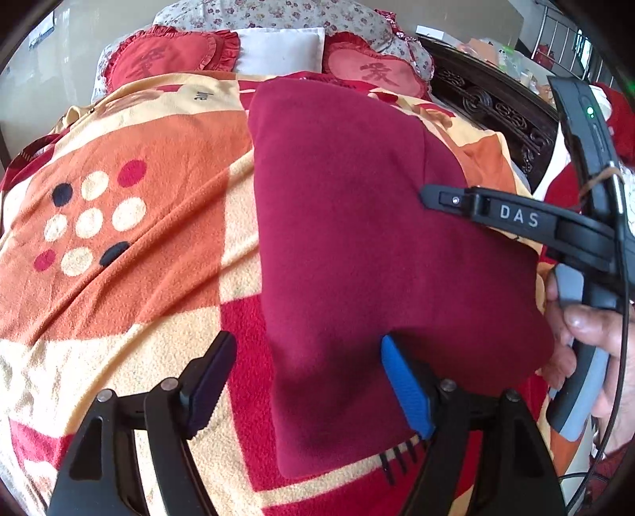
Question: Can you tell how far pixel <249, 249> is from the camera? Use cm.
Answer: 16.6 centimetres

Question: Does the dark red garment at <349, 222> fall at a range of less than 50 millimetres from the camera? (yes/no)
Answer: no

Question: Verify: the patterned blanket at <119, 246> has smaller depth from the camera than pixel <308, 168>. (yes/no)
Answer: no

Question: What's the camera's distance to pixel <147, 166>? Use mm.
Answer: 175 millimetres

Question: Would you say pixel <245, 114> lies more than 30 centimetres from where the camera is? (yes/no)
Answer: no

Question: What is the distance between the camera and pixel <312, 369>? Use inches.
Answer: 4.2 inches

